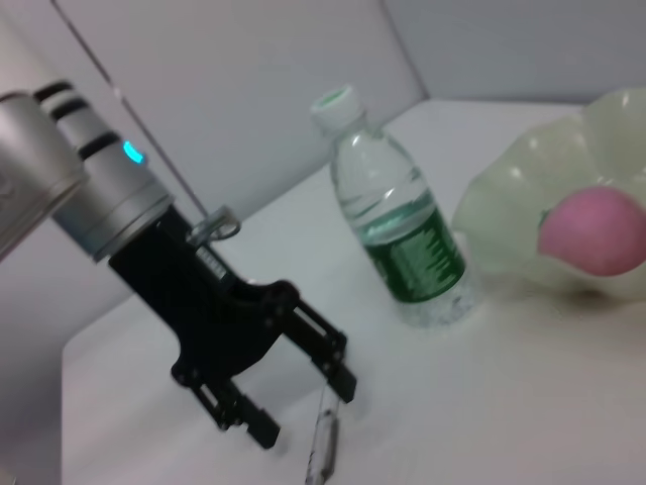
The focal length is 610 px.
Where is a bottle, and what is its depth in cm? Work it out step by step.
Position in the image: (389, 207)
Endpoints: (332, 93), (447, 323)
Size in the image = √((447 − 332)² + (323 − 93)²) = 257 px
Real size ≈ 17.7 cm
Distance = focal length × real size ÷ size in the image = 610 × 17.7 ÷ 257 = 42.0 cm
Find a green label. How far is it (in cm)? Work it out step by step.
Position in the image: (420, 265)
Endpoints: (384, 279), (454, 243)
Size in the image = √((454 − 384)² + (279 − 243)²) = 79 px
Real size ≈ 5.3 cm
Distance = focal length × real size ÷ size in the image = 610 × 5.3 ÷ 79 = 40.9 cm
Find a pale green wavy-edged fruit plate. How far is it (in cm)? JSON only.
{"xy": [593, 147], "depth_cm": 46.8}
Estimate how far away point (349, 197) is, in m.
0.395
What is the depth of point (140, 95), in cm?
76.8
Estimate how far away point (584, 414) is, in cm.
31.8
